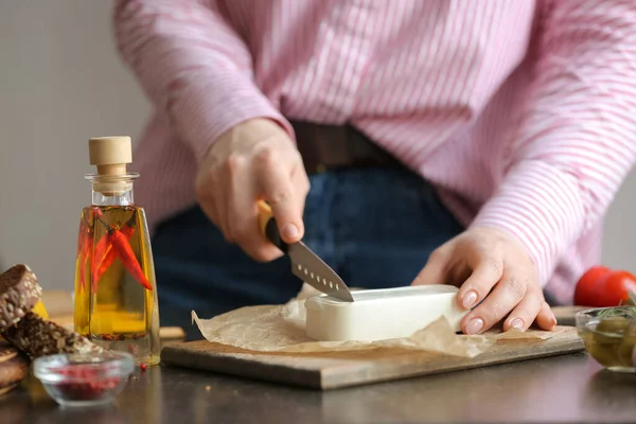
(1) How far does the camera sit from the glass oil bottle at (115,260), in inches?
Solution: approximately 47.6 inches
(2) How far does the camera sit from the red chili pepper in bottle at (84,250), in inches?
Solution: approximately 48.1 inches
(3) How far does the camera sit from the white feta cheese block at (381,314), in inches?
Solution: approximately 48.6 inches
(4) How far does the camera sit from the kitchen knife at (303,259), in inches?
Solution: approximately 55.1 inches
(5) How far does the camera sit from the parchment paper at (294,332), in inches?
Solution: approximately 51.6 inches
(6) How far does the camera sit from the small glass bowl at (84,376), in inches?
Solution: approximately 41.9 inches
